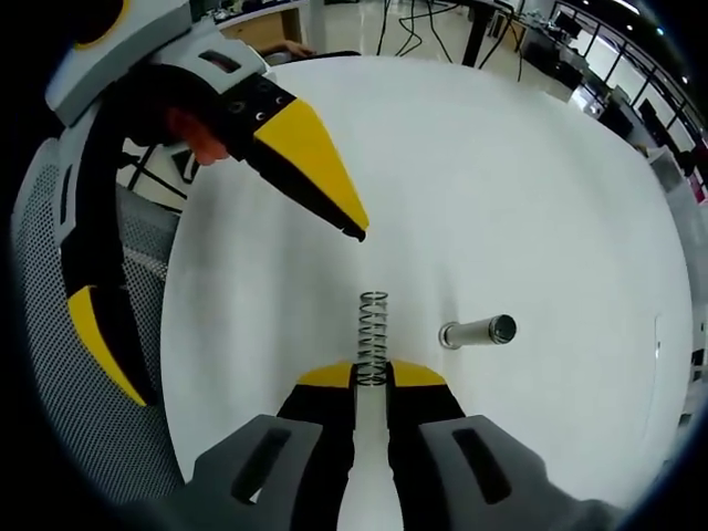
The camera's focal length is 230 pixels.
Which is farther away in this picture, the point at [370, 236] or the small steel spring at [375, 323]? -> The point at [370, 236] lies farther out.
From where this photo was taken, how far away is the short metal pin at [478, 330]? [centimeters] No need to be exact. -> It's roughly 8 centimeters from the lens.
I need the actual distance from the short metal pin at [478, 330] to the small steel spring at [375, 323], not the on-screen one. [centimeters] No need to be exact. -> They're about 6 centimeters apart.
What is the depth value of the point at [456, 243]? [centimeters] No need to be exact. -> The depth is 15 centimeters.
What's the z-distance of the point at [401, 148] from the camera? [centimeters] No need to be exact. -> It's about 18 centimeters away.
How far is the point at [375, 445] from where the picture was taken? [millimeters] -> I'd say 104 millimeters.
